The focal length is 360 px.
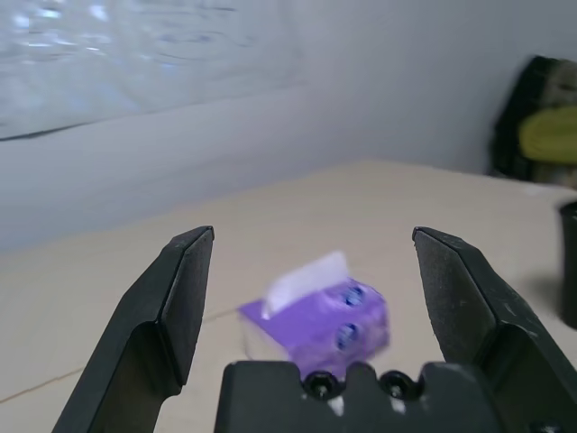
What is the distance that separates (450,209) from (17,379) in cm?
69.7

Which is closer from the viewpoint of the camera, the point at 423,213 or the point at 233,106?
the point at 423,213

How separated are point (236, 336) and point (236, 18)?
1212 mm

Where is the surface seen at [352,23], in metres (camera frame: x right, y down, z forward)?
(0.276, -0.819, 1.485)

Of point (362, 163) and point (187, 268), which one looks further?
point (362, 163)

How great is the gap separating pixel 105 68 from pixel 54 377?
1.040 m

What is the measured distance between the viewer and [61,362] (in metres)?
0.411

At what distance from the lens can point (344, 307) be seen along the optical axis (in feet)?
1.075

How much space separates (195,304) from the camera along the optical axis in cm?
10.2

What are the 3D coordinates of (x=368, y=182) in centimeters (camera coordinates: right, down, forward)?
(21.2, -9.0, 93.0)

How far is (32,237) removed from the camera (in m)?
1.211

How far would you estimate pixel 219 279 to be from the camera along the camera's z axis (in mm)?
547

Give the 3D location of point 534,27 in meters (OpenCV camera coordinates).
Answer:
(1.339, -1.028, 1.895)

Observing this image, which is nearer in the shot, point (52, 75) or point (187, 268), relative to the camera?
point (187, 268)

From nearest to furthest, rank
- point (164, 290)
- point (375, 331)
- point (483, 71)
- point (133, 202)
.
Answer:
point (164, 290) < point (375, 331) < point (133, 202) < point (483, 71)

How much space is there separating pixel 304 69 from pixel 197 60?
0.439m

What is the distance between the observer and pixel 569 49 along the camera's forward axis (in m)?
2.028

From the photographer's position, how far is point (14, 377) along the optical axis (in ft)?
1.306

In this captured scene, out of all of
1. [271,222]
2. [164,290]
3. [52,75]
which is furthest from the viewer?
[52,75]

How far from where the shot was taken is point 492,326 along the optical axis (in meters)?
0.078

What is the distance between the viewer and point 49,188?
1.181 m

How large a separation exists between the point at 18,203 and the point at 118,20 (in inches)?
26.89

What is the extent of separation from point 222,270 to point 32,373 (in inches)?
10.74
